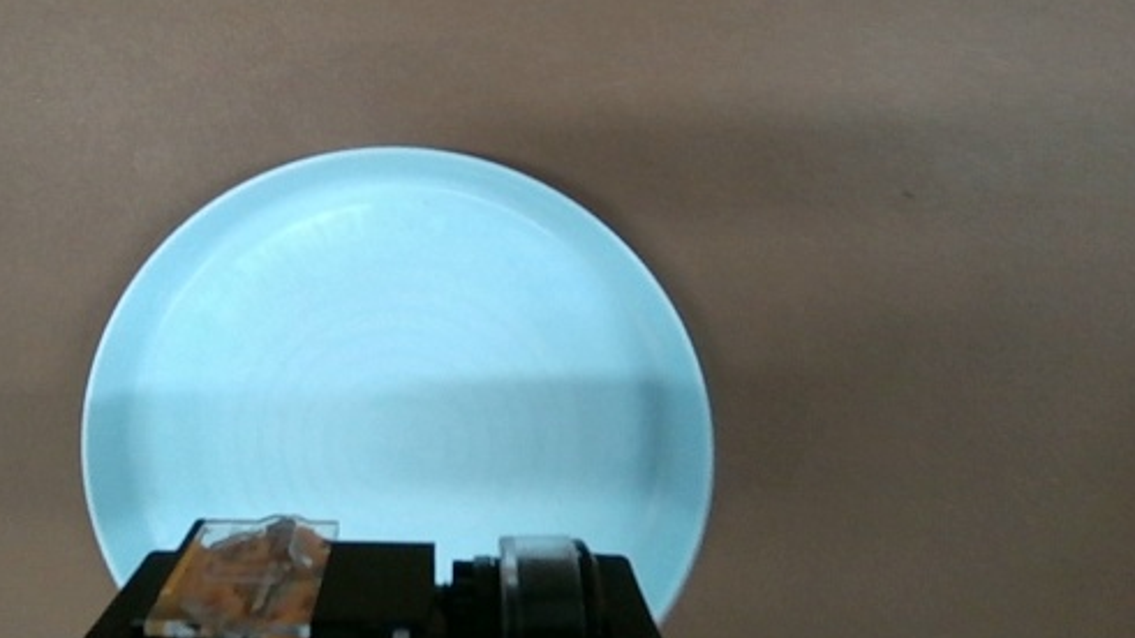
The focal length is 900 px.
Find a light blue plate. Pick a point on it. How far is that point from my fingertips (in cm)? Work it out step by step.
Where the fingertips would meet: at (385, 621), depth ~ 16.4 cm
Light blue plate: at (401, 343), depth ~ 26.8 cm
Forward = object depth - fingertip depth = 26.8 - 16.4 = 10.4 cm
Right of the fingertips ~ -0.2 cm
Down from the fingertips ~ -4.4 cm
Distance = sqrt(forward**2 + right**2 + down**2) = sqrt(10.4**2 + (-0.2)**2 + (-4.4)**2) = 11.3 cm
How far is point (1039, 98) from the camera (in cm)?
26.1
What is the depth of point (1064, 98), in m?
0.261
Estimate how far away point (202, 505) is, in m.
0.275
